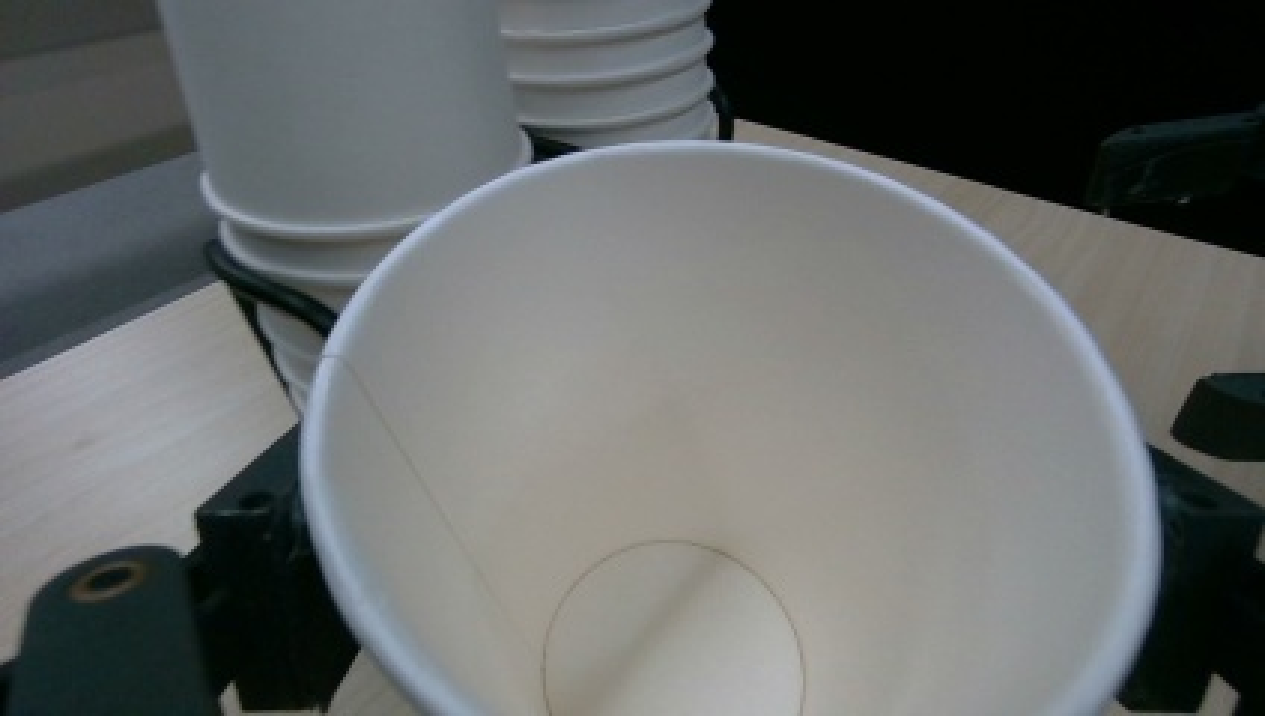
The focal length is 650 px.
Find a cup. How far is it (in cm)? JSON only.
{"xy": [717, 416], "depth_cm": 11.8}
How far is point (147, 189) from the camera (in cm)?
197.7
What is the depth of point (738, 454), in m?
0.122
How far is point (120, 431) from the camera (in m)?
0.301
